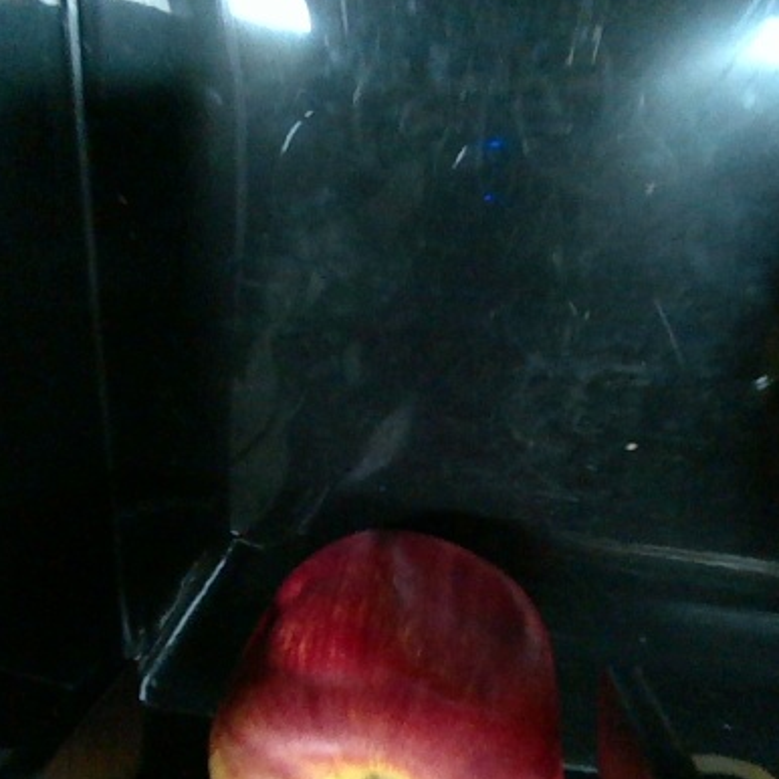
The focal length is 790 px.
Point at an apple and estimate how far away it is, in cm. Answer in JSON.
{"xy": [386, 729], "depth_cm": 12.9}
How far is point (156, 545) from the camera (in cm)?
19.9
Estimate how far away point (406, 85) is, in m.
0.153
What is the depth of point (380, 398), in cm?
17.8
